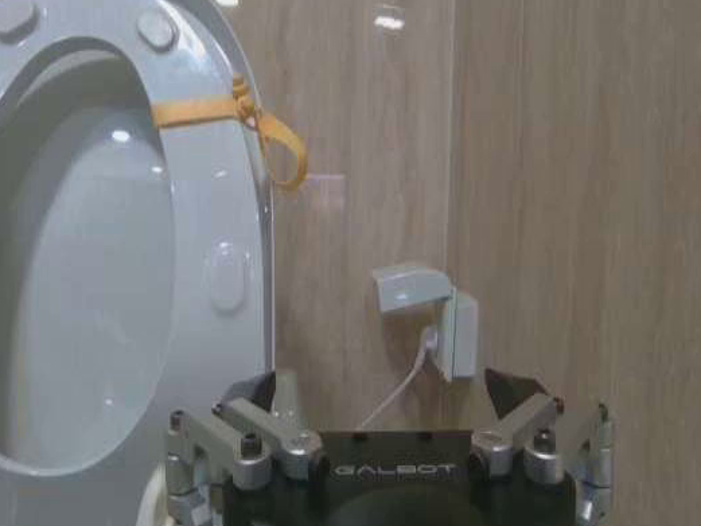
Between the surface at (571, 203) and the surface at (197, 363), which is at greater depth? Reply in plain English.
Comparing the surface at (197, 363) and the surface at (571, 203), the more distant object is the surface at (571, 203).

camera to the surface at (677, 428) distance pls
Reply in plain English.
From the look of it, the surface at (677, 428) is 34.5cm from the camera.

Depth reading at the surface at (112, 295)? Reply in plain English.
The depth at the surface at (112, 295) is 45.7cm.

